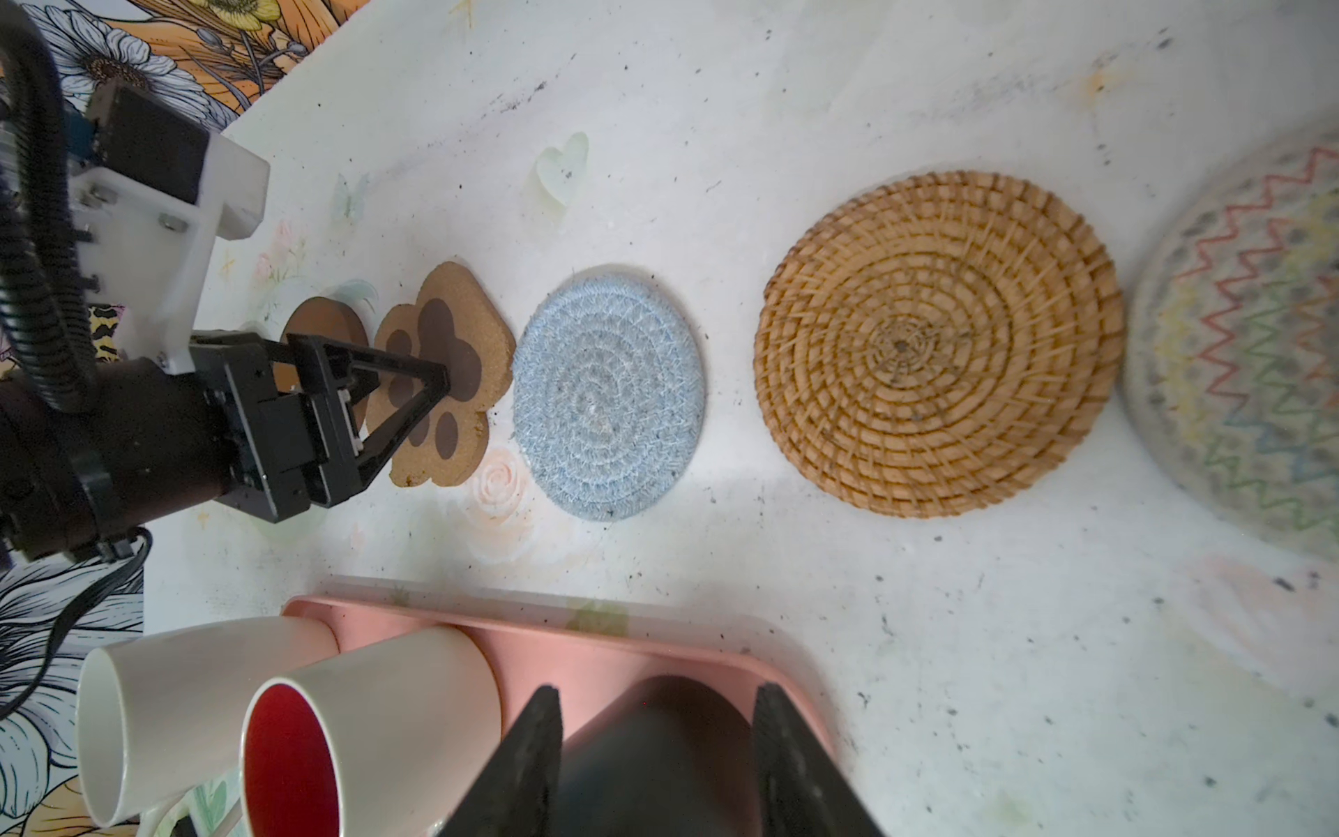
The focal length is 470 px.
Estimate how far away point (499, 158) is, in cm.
26.1
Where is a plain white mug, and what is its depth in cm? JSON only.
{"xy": [164, 687], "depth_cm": 23.7}
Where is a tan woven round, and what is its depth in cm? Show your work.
Location: (941, 341)
Opposite edges: (895, 184), (983, 506)
Size in the image = sqrt((983 - 895)**2 + (506 - 184)**2) = 334 px
Physical size ~ 10.5 cm
Depth = focal length * physical size / size in the image = 470 * 10.5 / 334 = 14.8 cm
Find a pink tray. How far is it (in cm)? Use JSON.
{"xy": [593, 667], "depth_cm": 21.6}
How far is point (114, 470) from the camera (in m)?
0.159
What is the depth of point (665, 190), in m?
0.210
